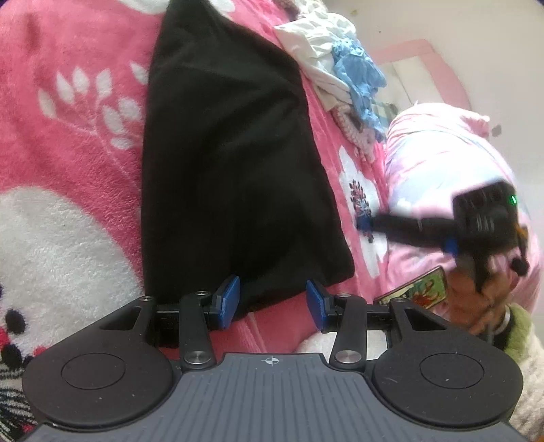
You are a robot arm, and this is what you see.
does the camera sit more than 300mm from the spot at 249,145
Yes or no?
no
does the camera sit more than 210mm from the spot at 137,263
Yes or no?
no
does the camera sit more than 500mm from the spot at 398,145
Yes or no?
yes
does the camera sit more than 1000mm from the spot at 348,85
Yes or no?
no
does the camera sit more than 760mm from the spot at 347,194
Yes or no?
no
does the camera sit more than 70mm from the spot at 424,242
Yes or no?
yes
